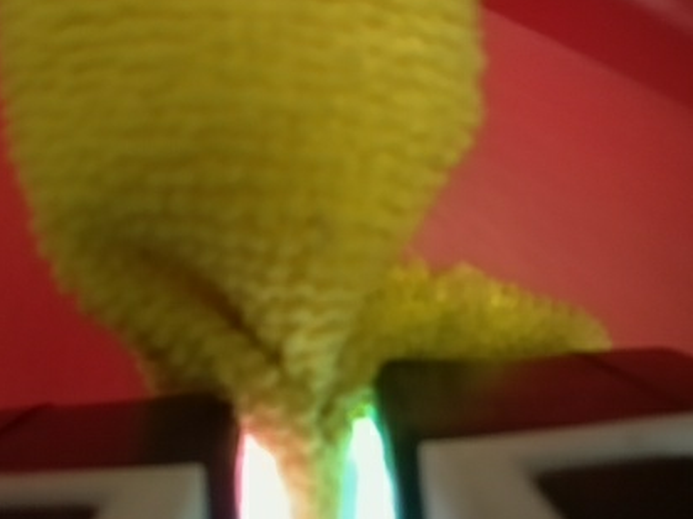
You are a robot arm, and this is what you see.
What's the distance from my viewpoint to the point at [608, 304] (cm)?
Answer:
11.9
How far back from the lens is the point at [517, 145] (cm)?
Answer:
11.7
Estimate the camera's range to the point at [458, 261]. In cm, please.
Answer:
11.6
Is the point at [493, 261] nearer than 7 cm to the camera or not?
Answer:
No
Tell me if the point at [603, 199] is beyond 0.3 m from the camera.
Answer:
No
